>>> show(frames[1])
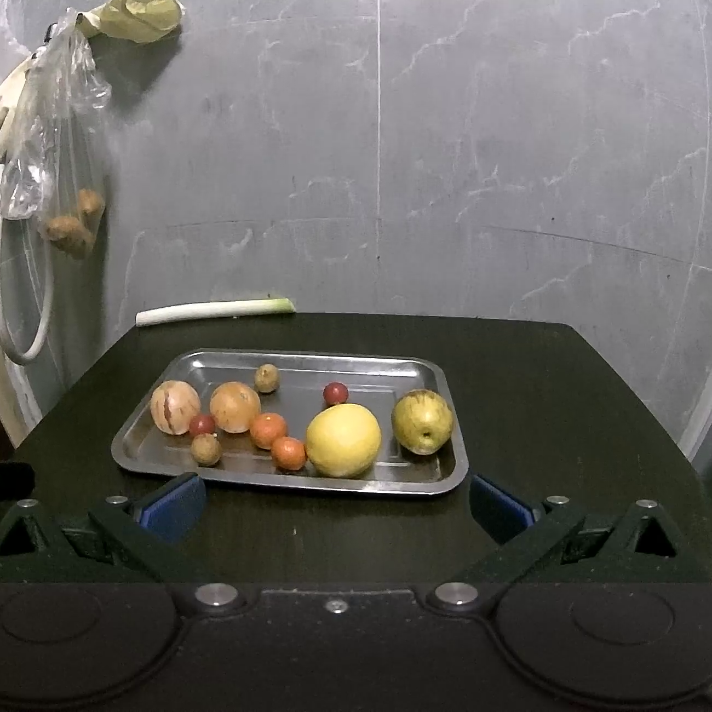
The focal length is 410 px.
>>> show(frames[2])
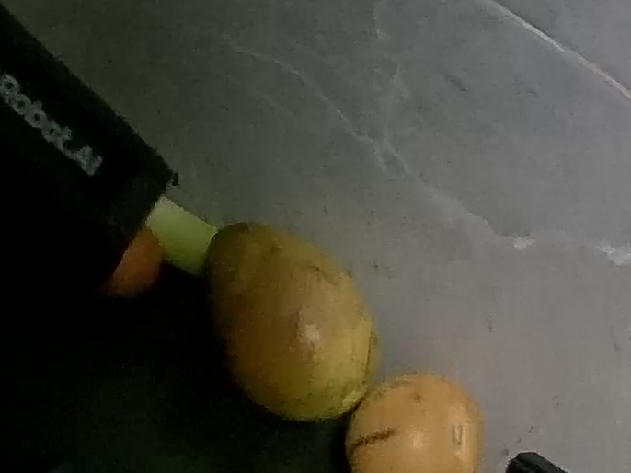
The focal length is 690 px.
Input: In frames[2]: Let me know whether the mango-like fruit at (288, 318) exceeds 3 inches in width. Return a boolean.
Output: False
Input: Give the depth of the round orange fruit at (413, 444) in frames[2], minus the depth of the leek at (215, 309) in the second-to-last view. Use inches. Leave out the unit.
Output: -15
